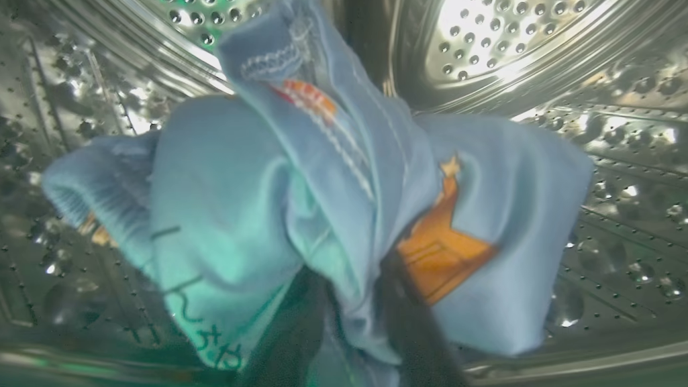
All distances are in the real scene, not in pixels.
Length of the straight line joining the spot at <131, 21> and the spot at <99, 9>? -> 2.1 cm
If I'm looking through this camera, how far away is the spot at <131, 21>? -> 27.3 cm
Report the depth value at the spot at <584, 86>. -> 27.1 cm
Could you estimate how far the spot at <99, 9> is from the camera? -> 25.9 cm
